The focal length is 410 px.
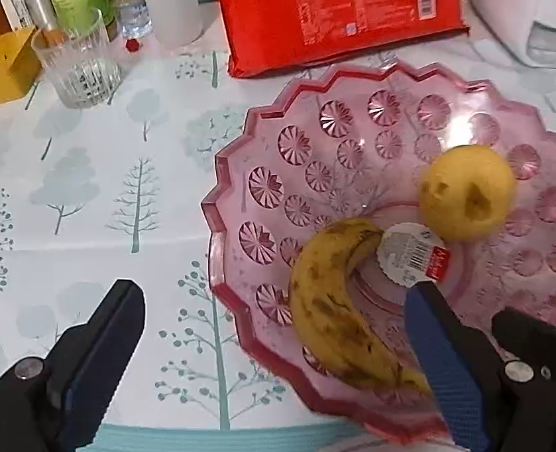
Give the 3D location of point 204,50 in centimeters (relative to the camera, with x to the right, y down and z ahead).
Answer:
(-8.6, -20.3, 43.8)

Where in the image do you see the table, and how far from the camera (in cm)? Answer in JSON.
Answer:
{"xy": [20, 195], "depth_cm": 33.8}

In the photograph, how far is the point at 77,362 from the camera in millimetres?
78

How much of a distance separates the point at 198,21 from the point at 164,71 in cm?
8.1

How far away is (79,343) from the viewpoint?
8.4 centimetres

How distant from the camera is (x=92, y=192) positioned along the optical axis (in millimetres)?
336

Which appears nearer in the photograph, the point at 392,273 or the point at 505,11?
the point at 392,273

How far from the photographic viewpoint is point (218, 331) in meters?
0.27

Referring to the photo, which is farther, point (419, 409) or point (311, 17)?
point (311, 17)

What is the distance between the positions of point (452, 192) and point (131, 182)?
260 mm

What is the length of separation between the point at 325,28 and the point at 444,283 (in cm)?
26.0

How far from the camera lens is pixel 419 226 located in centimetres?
30.1

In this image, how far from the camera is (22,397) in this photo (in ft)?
0.21

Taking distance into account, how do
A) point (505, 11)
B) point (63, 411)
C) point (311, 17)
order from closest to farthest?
1. point (63, 411)
2. point (311, 17)
3. point (505, 11)

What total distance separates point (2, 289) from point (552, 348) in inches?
14.51

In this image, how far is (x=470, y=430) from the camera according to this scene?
0.235 ft

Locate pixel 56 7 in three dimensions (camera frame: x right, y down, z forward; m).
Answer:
(-0.276, -0.263, 0.397)

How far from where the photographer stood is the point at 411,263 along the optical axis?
28.5cm

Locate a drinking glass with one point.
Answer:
[75, 62]
